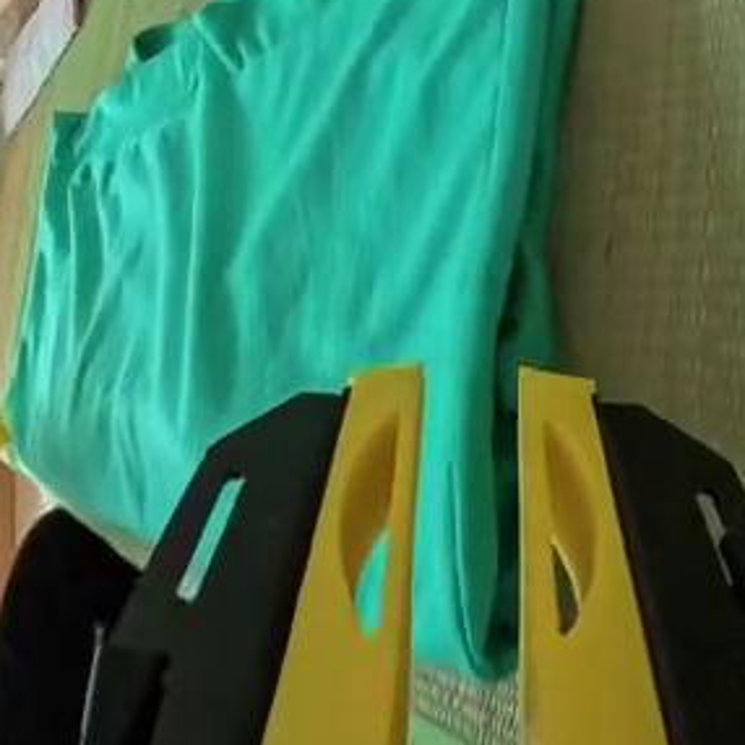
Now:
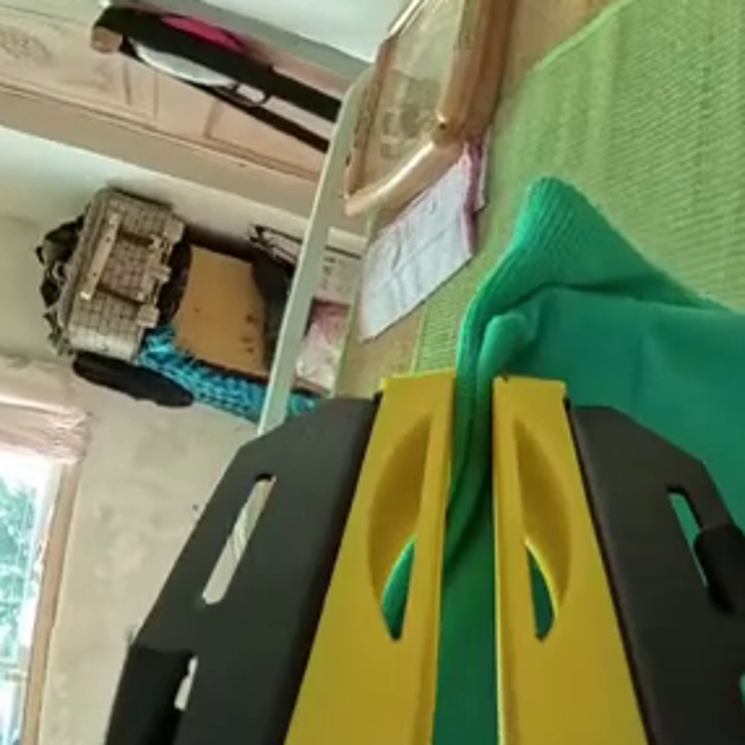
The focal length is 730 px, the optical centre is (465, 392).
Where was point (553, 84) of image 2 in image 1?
out of view
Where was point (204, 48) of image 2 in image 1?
out of view
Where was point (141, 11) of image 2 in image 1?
out of view
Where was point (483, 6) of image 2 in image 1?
out of view
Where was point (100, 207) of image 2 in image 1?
out of view
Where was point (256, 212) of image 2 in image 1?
out of view
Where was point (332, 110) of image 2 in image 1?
out of view
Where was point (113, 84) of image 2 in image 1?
out of view
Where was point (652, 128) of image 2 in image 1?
out of view
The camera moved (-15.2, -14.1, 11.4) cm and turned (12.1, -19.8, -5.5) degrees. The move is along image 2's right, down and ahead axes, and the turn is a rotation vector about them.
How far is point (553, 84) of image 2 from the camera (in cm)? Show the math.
Match in image 1: out of view, so can't triangulate
Depth ≈ 77.6 cm
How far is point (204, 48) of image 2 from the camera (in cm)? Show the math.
Match in image 1: out of view, so can't triangulate
Depth ≈ 134.8 cm
